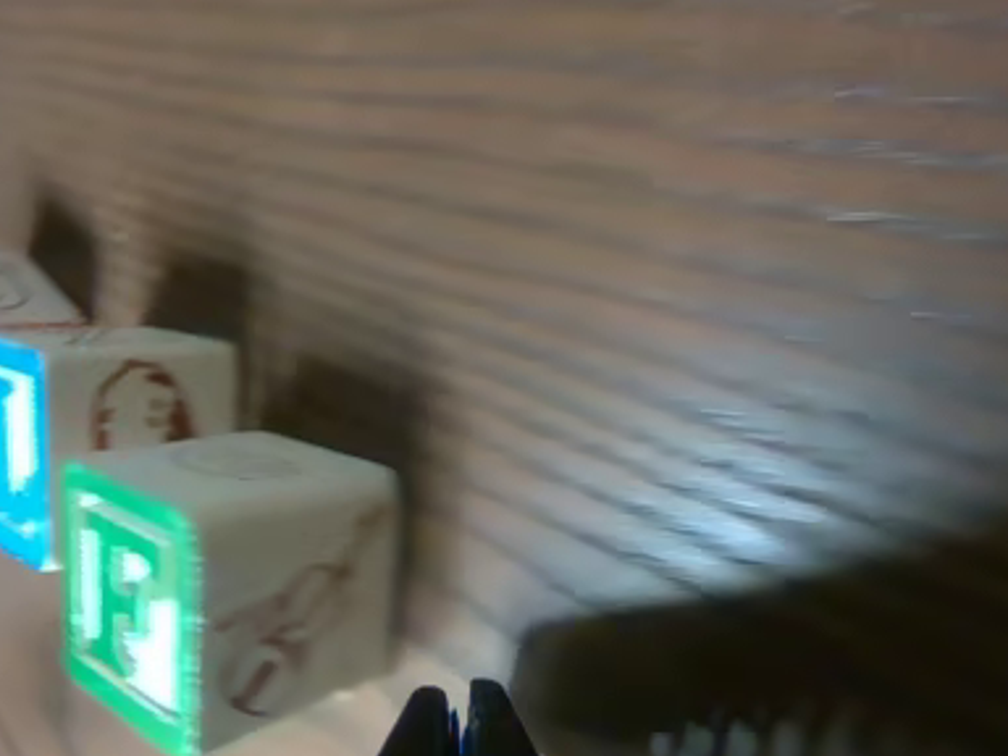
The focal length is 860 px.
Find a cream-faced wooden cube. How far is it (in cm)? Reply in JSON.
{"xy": [229, 528], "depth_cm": 9.0}
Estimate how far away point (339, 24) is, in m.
0.106
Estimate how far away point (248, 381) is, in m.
0.127
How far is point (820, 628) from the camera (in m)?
0.075
